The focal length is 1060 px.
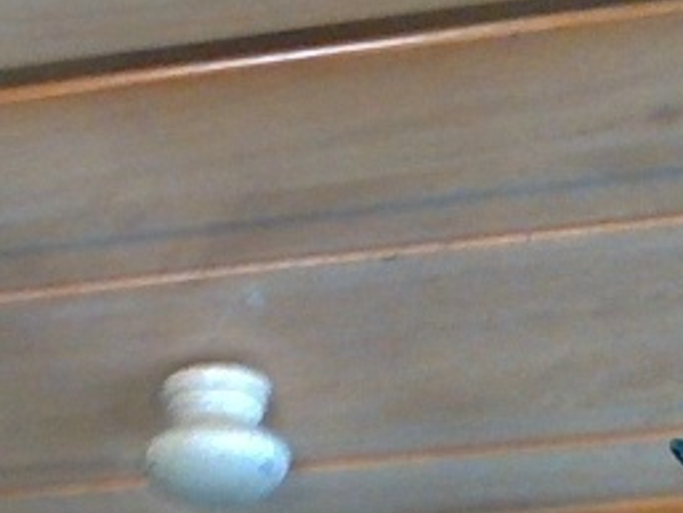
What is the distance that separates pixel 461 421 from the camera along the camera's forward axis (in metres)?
0.194

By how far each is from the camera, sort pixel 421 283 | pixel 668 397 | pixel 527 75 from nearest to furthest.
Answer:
1. pixel 527 75
2. pixel 421 283
3. pixel 668 397

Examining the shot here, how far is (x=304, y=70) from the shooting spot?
0.402ft

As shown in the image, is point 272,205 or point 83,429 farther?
point 83,429

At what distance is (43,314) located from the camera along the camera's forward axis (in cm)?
15.7

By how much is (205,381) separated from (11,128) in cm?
6.2

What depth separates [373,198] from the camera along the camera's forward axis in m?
0.141

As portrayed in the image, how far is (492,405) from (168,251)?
7.2cm

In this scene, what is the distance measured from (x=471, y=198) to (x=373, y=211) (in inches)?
0.51

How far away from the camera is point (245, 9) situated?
0.369 feet

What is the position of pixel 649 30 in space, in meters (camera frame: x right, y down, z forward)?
(0.034, -0.025, 0.123)

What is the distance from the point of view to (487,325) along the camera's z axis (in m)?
0.168

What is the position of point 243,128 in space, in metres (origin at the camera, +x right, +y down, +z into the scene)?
(-0.012, -0.016, 0.129)

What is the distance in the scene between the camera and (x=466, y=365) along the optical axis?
0.584 ft

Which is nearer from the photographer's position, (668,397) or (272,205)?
(272,205)

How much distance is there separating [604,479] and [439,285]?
8.4 cm

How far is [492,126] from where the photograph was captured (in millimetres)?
133

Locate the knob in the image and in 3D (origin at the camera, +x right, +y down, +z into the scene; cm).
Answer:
[216, 434], at (-2.0, 2.9, 17.2)
